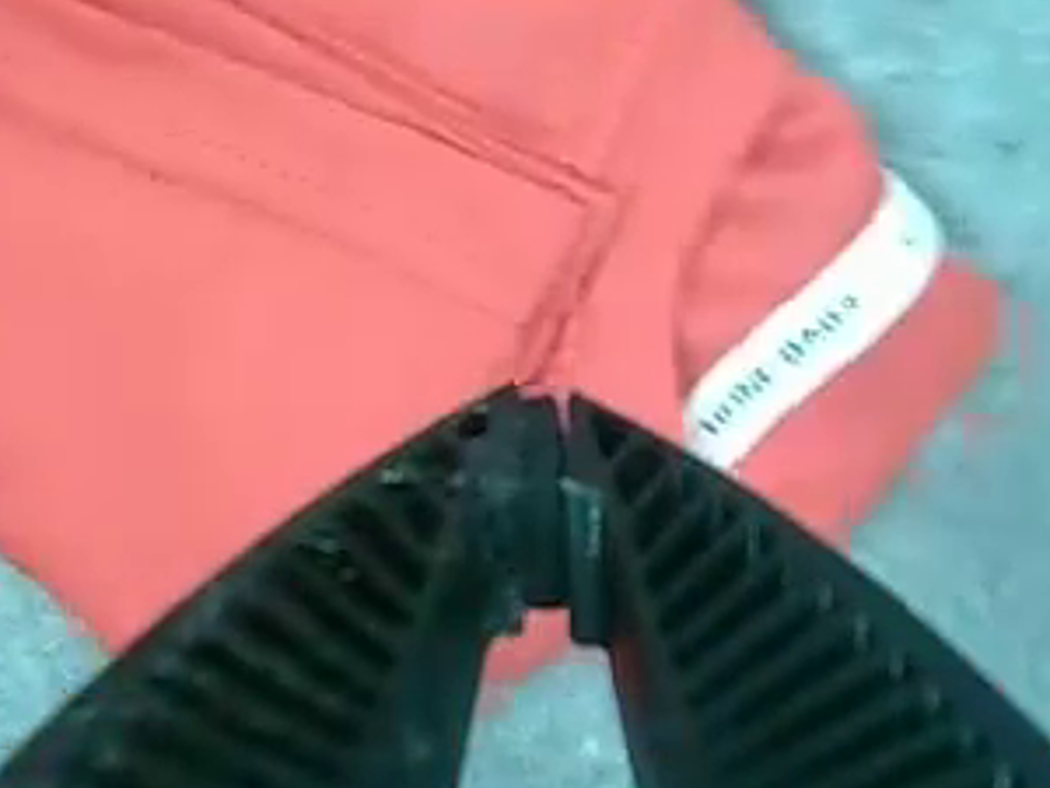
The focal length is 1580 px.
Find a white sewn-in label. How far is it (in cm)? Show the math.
Position in the image: (806, 330)
Edge pixels: (785, 304), (850, 362)
Size in pixels = √((850 - 785)² + (362 - 304)²) = 87 px
Real size ≈ 1.2 cm
Depth = focal length · real size / size in pixels = 1580 · 1.2 / 87 = 21.8 cm
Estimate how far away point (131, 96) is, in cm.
19.4
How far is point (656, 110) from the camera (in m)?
0.20
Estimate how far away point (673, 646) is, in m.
0.10
